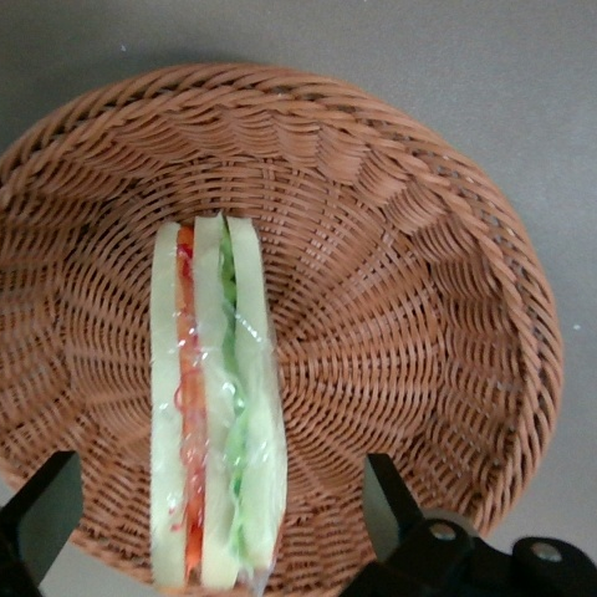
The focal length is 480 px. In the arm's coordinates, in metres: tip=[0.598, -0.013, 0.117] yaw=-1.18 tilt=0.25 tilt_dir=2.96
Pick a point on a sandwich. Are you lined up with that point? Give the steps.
Sandwich: at (214, 411)
Going straight down, the gripper lands at: (240, 412)
Error right in the image ≈ -0.010 m
Error up in the image ≈ 0.001 m
Image right, in the arm's axes = (cos(yaw), sin(yaw)) = (cos(-1.18), sin(-1.18)) = (0.381, -0.925)
Image up, in the arm's axes = (-sin(yaw), cos(yaw)) = (0.925, 0.381)
Move = error right × image right + error up × image up = -0.010 × (0.381, -0.925) + 0.001 × (0.925, 0.381) = (-0.003, 0.010) m
New position = tip + move = (0.598, -0.013) + (-0.003, 0.010) = (0.595, -0.003) m
Length of the move = √((-0.003)² + 0.010²) = 0.010 m
Lined up (within 0.02 m)? 0.010 < 0.02, so yes
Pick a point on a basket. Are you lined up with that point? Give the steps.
Basket: at (444, 373)
Going straight down, the gripper lands at: (240, 412)
Error right in the image ≈ 0.095 m
Error up in the image ≈ -0.019 m, ignoring height (the point only appears above the landing spot because of the viewpoint)
Image right, in the arm's axes = (cos(yaw), sin(yaw)) = (cos(-1.18), sin(-1.18)) = (0.381, -0.925)
Image up, in the arm's axes = (-sin(yaw), cos(yaw)) = (0.925, 0.381)
Move = error right × image right + error up × image up = 0.095 × (0.381, -0.925) + (-0.019) × (0.925, 0.381) = (0.019, -0.095) m
New position = tip + move = (0.598, -0.013) + (0.019, -0.095) = (0.617, -0.108) m
Length of the move = √(0.019² + (-0.095)²) = 0.097 m
Lined up (within 0.02 m)? 0.097 ≥ 0.02, so no
